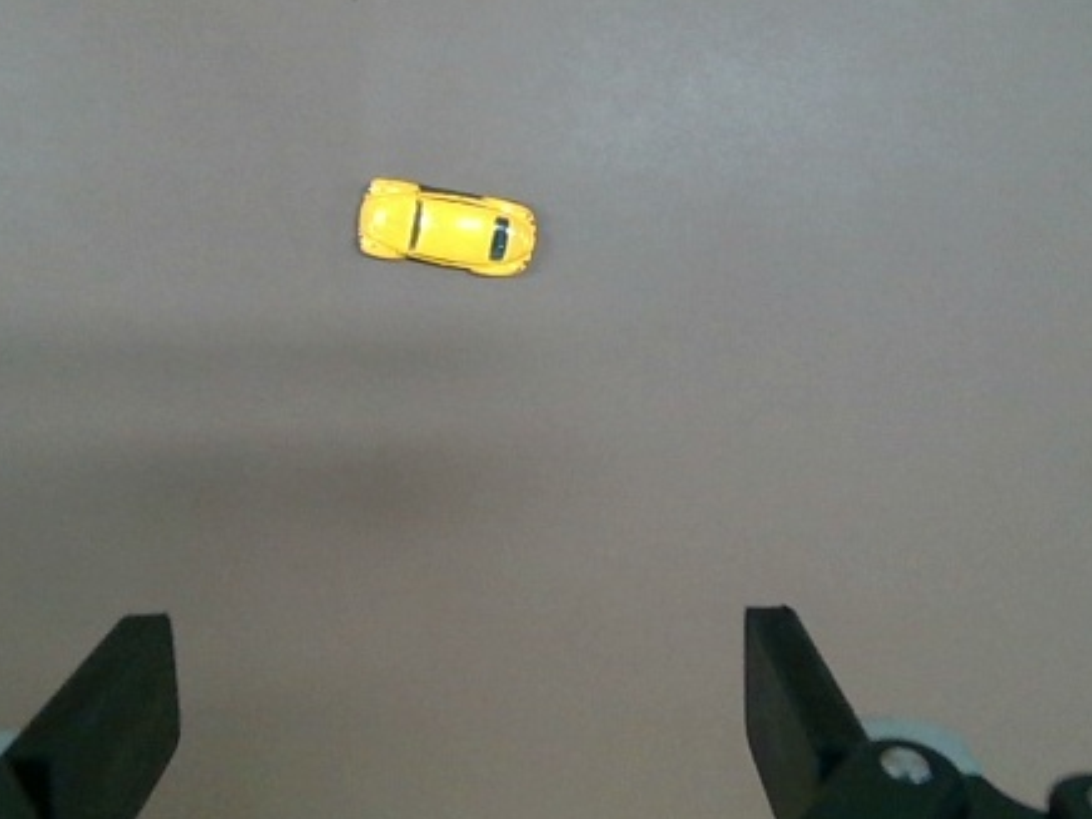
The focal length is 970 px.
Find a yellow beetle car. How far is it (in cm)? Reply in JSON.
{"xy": [484, 236], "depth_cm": 56.7}
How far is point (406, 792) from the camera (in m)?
0.624
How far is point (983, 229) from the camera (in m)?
0.593
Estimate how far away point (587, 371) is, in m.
0.604
